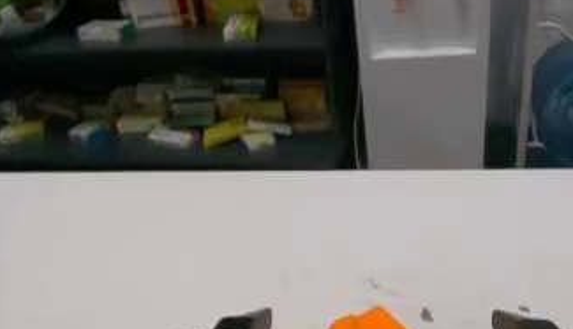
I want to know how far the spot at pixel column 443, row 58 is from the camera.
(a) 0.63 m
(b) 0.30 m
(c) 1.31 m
c
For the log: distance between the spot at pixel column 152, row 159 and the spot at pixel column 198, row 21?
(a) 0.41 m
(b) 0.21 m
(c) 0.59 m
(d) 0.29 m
a
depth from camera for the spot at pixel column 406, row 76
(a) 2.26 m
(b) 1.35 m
b
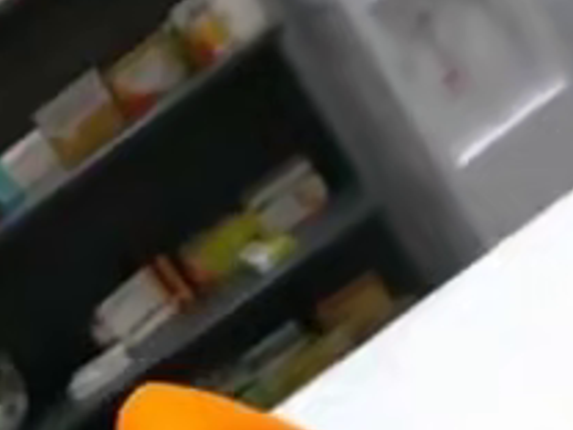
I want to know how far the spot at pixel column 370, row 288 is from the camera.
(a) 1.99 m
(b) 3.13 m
a
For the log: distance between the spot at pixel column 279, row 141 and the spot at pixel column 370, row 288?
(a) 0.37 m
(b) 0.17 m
a
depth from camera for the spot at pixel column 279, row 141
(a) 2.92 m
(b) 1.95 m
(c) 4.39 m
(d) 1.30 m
b
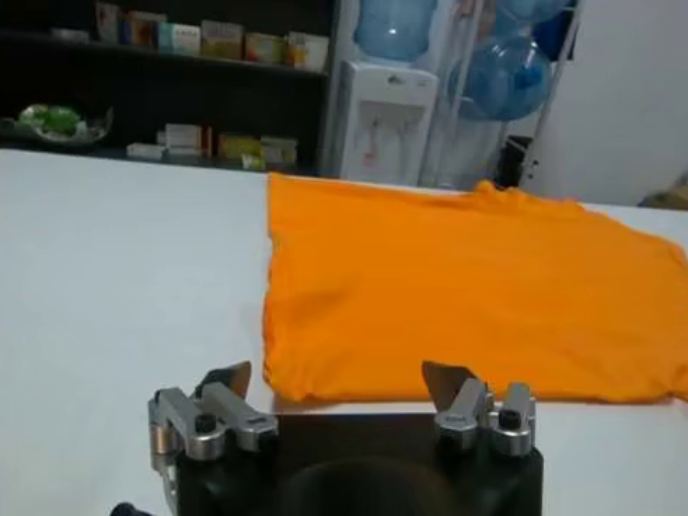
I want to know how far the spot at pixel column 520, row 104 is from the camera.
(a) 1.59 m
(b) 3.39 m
a
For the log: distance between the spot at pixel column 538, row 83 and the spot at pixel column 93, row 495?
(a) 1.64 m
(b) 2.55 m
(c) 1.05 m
a
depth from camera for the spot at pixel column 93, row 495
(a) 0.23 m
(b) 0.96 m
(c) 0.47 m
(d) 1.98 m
a
